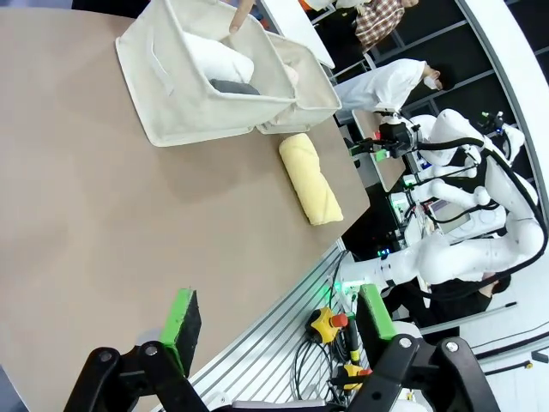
Out of the baskets @ <184, 103> and the surface at <108, 314>, which one is the farther away? Tell me briefly.

The baskets @ <184, 103>, by depth.

Camera distance of the surface at <340, 23>? Tell me briefly.

I'd estimate 240.0 centimetres.

Looking at this photo, what's the depth of the surface at <225, 99>? Tell me briefly.

It's roughly 39.2 centimetres from the lens.

Which one is deeper in the image, the surface at <145, 259> or the surface at <225, 201>? Tell me briefly.

I'd go with the surface at <225, 201>.

Which is the far one, the surface at <276, 213> or the surface at <202, 380>? Tell me briefly.

The surface at <276, 213> is the more distant one.

